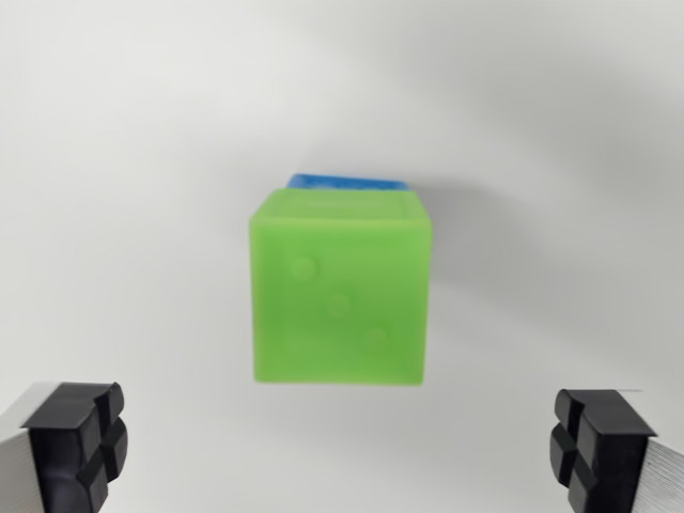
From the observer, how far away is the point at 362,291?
167mm

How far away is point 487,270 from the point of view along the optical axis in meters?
0.27

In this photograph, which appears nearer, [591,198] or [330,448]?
[591,198]

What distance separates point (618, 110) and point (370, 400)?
0.19 metres

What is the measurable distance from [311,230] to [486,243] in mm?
133

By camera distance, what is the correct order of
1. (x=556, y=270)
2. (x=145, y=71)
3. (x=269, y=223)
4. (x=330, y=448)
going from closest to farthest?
(x=269, y=223) → (x=145, y=71) → (x=556, y=270) → (x=330, y=448)

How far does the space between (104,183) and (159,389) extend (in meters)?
0.11

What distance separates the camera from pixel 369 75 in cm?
24.5

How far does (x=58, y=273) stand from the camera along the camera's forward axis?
0.27 metres

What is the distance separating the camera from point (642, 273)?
27.1 centimetres

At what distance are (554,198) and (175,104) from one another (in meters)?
0.18

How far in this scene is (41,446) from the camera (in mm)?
94

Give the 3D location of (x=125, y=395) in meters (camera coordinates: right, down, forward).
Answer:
(-0.120, 0.074, 0.291)

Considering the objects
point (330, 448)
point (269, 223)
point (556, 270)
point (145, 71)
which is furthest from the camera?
point (330, 448)

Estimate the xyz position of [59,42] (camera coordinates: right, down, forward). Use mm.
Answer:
(-128, -95, 241)

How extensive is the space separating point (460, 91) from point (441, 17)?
0.03 metres

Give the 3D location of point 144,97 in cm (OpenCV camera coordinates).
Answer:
(-9.3, -7.3, 24.8)

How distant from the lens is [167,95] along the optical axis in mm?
248

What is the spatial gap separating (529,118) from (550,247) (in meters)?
0.06

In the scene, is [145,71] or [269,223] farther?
[145,71]

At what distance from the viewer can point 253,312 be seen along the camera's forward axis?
168 mm

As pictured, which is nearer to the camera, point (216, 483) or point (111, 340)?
point (111, 340)

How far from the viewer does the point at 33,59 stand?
24.3 centimetres
